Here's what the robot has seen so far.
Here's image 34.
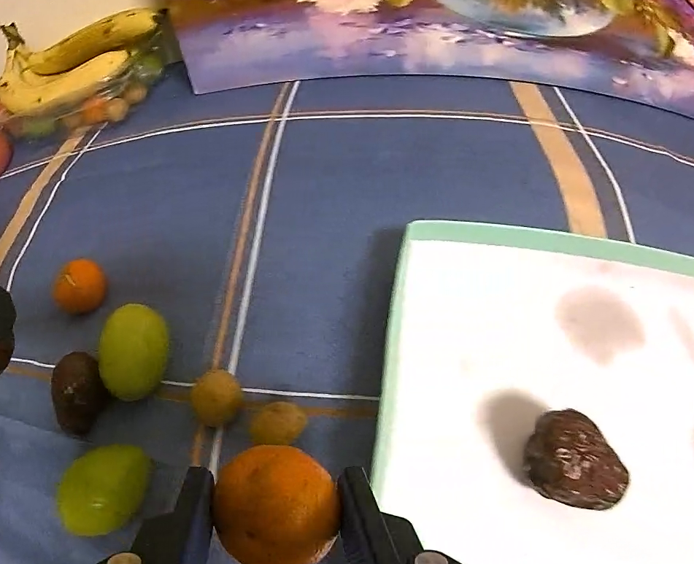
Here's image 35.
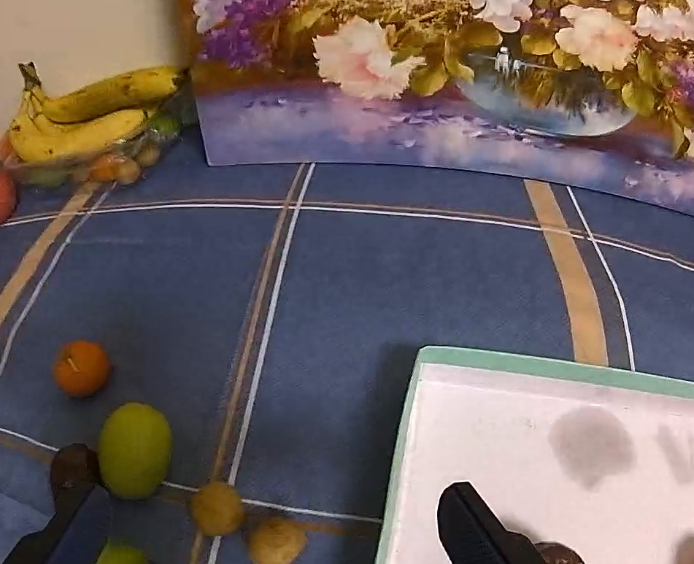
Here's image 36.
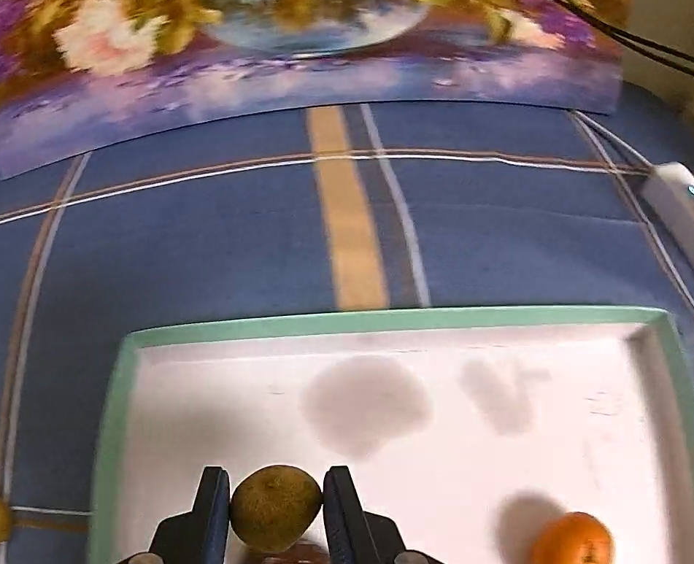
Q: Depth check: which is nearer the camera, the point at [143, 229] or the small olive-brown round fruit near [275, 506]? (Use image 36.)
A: The small olive-brown round fruit near [275, 506] is closer.
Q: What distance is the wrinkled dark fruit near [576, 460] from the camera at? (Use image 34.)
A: Estimated at 5.9 inches.
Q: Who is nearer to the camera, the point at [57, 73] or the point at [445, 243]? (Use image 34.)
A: The point at [445, 243], it seems.
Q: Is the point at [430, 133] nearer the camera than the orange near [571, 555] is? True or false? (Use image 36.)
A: false
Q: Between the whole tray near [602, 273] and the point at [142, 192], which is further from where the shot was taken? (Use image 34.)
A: The point at [142, 192] is further.
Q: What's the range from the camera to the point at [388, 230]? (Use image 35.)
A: About 12.8 inches from the camera.
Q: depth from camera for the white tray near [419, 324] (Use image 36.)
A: Estimated at 8.2 inches.
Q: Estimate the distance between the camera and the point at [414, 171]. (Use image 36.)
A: Close to 11.6 inches.
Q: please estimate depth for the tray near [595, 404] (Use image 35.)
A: The camera is 9.0 inches from the tray near [595, 404].
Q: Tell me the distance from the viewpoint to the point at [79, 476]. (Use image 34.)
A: It's 6.3 inches away.
